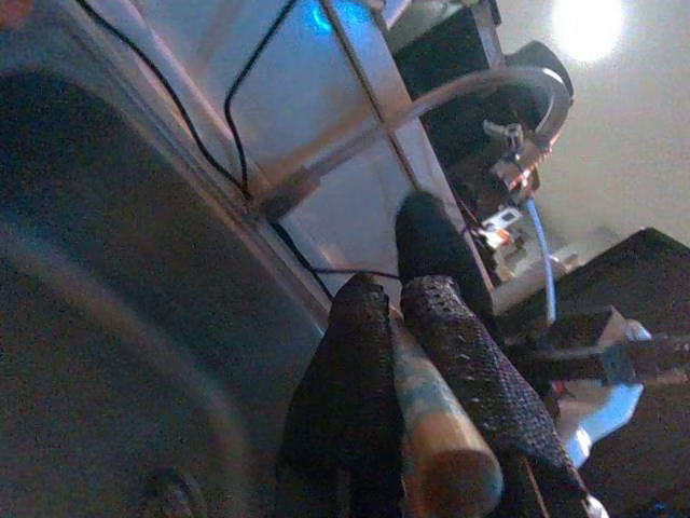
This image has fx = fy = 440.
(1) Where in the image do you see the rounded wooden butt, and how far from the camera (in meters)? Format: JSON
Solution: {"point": [437, 426], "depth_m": 0.05}
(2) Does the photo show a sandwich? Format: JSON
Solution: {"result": false}
